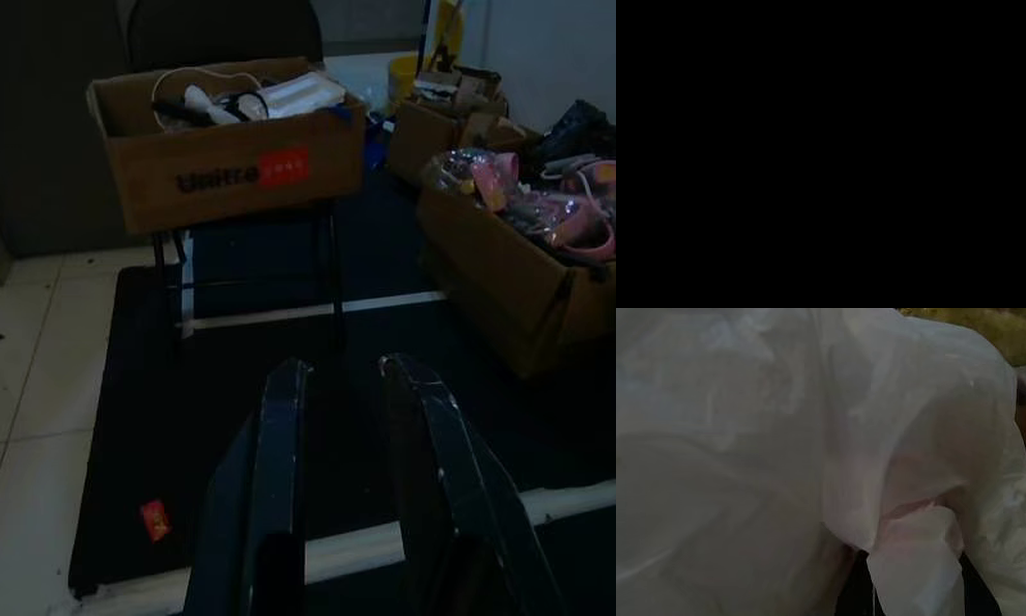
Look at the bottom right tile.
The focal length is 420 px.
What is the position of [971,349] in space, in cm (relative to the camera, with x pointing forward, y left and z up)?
(8.5, -3.2, 2.4)

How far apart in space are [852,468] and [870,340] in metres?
0.023

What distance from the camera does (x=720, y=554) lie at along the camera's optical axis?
0.074 metres

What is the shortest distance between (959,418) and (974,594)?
0.109 ft

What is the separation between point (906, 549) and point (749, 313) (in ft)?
0.157

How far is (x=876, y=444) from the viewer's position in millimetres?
72

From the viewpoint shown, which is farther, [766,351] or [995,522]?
[995,522]

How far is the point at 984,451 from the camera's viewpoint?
9.0cm

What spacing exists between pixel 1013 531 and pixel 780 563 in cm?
5.6

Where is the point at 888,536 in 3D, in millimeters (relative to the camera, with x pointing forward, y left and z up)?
(72, -12, -13)

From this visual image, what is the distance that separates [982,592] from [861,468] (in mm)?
33

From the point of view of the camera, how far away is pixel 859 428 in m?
0.073

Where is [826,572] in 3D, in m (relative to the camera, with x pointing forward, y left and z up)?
(0.088, -0.001, -0.023)

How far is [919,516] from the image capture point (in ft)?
0.243

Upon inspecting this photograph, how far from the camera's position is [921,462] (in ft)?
0.253

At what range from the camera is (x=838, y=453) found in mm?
74

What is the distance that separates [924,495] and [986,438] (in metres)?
0.020

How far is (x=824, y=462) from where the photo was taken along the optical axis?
7.5 centimetres

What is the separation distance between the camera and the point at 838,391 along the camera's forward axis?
0.073 meters
